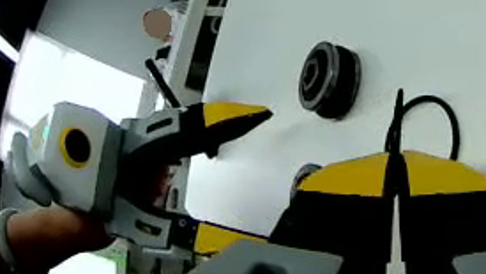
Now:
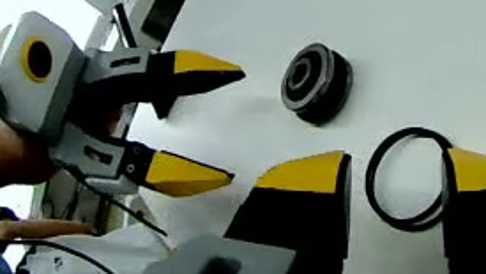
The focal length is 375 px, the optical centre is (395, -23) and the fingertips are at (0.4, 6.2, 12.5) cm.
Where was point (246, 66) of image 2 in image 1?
[272, 104]
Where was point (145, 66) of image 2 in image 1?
[178, 125]
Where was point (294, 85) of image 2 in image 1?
[307, 86]
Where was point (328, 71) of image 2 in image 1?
[334, 64]
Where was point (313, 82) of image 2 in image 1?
[323, 77]
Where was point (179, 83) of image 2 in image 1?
[214, 134]
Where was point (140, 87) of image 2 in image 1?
[178, 147]
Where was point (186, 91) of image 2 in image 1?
[223, 139]
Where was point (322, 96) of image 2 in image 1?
[333, 89]
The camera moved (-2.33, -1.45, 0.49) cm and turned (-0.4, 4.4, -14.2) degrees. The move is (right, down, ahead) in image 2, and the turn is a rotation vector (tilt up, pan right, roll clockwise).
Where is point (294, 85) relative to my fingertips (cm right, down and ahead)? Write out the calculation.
In image 1: (307, 86)
Lens distortion: small
Corrected for the turn = (307, 86) rotated by (0.4, -4.4, 14.2) degrees = (252, 57)
Shift in x = 252 - 294 = -42 px
Pixels from centre = 252 - 395 = -143 px
Depth = (focal length * move right - pixels from centre * move ahead) / shift = (375 * (-2.33) - (-143) * 0.49) / (-42) = (-873.75 - (-70.07)) / (-42) = -803.68 / (-42) = 19.1 cm
Right of the camera ~ -5.5 cm
Down from the camera ~ 5.8 cm
From the fingertips = (right, down, depth) - fingertips = (-5.5, 5.8, 19.1) - (0.4, 6.2, 12.5) = (-5.9, -0.4, 6.6) cm
Between the fingers? no
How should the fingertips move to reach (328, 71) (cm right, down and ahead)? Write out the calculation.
In image 1: (334, 64)
Lens distortion: small
Corrected for the turn = (334, 64) rotated by (0.4, -4.4, 14.2) degrees = (285, 41)
Shift in x = 285 - 328 = -43 px
Pixels from centre = 285 - 395 = -110 px
Depth = (focal length * move right - pixels from centre * move ahead) / shift = (375 * (-2.33) - (-110) * 0.49) / (-43) = (-873.75 - (-53.9)) / (-43) = -819.85 / (-43) = 19.1 cm
Right of the camera ~ -3.6 cm
Down from the camera ~ 5.0 cm
From the fingertips = (right, down, depth) - fingertips = (-3.6, 5.0, 19.1) - (0.4, 6.2, 12.5) = (-4.0, -1.2, 6.6) cm
Between the fingers? no
